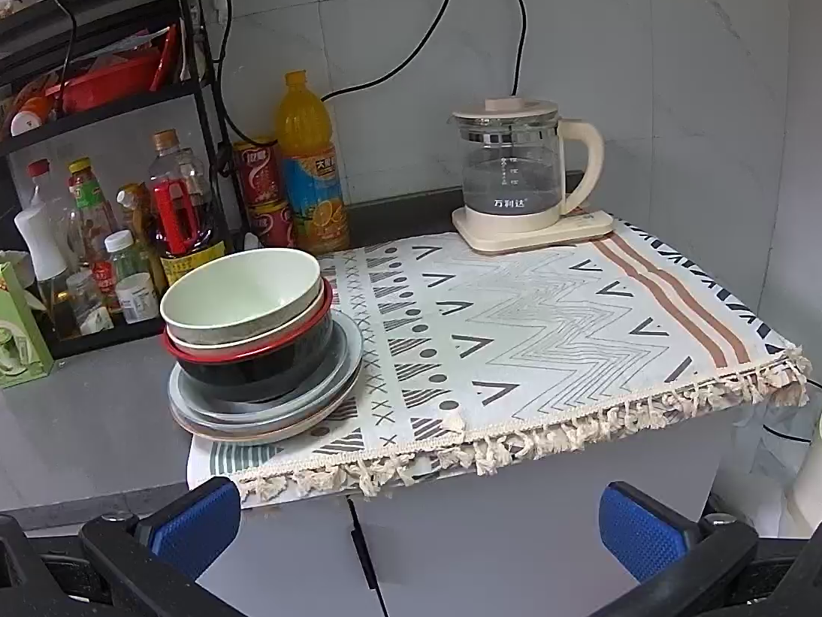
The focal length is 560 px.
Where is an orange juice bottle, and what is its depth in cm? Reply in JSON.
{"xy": [303, 122], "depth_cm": 72.0}
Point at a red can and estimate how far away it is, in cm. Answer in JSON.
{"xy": [257, 163], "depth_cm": 75.5}
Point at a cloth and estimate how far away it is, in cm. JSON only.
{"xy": [507, 359], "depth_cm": 56.2}
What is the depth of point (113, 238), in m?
0.646
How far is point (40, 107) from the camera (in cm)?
55.3
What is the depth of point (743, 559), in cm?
7.4
